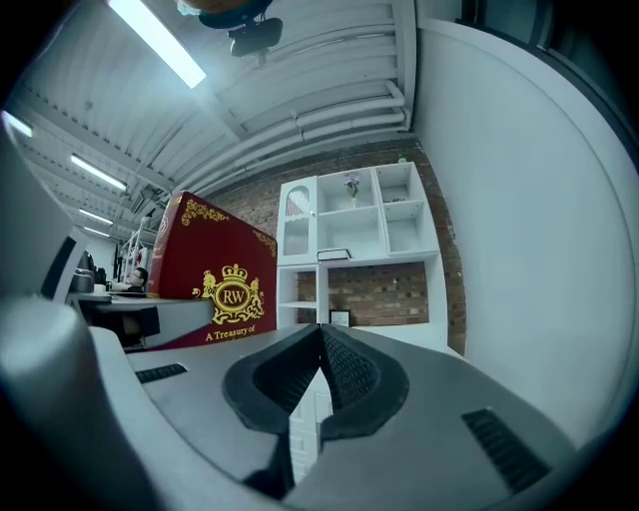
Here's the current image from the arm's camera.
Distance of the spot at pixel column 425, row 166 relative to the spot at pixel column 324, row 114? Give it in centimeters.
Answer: 105.7
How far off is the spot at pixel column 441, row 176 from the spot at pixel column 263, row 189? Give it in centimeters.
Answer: 188.6
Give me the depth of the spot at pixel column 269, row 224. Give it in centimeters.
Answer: 154.0
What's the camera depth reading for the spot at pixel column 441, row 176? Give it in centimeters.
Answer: 101.1
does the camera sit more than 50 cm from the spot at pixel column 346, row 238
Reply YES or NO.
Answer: YES
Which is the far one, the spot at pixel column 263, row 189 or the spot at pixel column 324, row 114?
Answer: spot at pixel column 263, row 189
